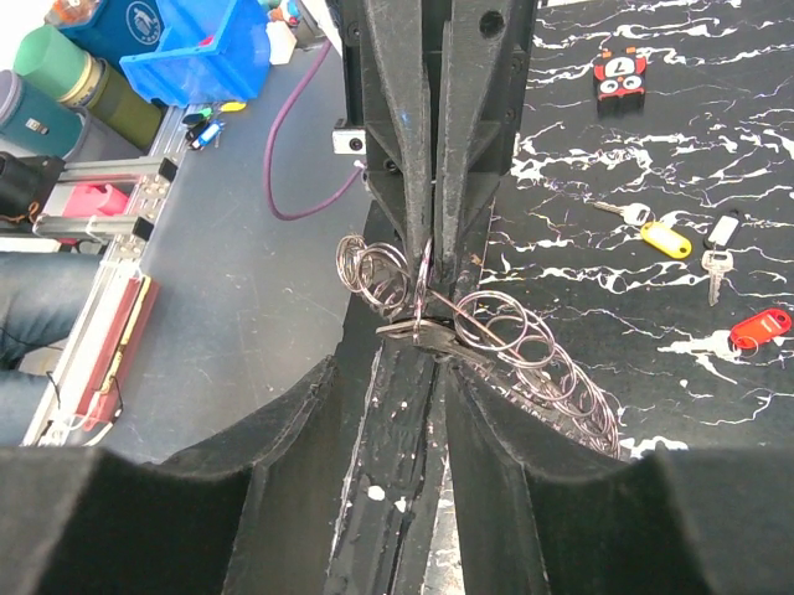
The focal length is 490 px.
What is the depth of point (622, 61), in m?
0.536
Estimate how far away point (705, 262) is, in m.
0.447
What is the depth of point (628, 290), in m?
0.464
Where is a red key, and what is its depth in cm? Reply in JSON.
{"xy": [767, 325], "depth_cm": 40.8}
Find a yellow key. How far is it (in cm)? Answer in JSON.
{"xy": [654, 232], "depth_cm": 47.0}
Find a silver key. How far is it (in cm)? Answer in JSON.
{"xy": [717, 260], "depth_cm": 44.3}
